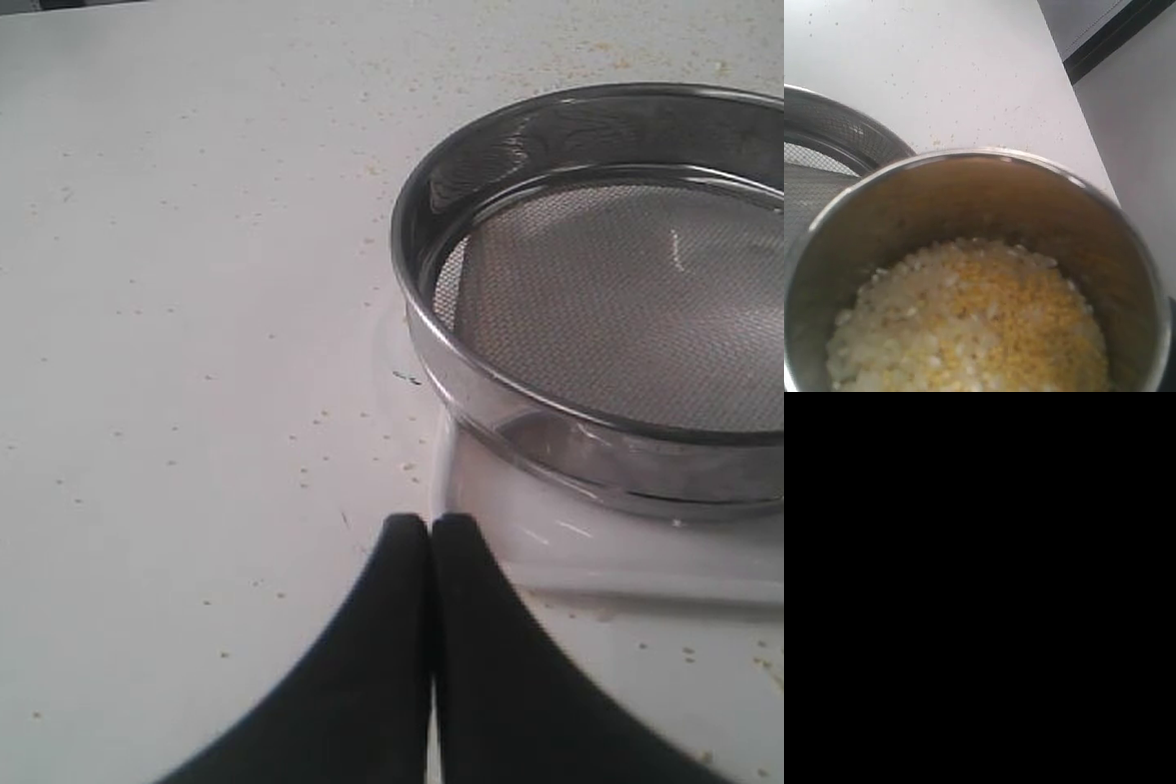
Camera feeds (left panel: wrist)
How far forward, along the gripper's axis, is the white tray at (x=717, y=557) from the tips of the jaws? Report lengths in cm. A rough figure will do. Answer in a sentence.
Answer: Looking down the gripper's axis, the fingertips are behind the white tray at (x=717, y=557) by 12 cm.
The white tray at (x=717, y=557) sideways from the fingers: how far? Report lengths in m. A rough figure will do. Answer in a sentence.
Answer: With respect to the gripper tips, the lateral displacement of the white tray at (x=717, y=557) is 0.09 m to the right.
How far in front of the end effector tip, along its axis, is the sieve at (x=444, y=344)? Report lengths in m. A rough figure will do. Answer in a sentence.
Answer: Depth-wise, along the approach, the sieve at (x=444, y=344) lies in front of the fingers by 0.15 m.
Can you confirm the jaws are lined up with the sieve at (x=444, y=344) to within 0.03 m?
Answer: Yes.
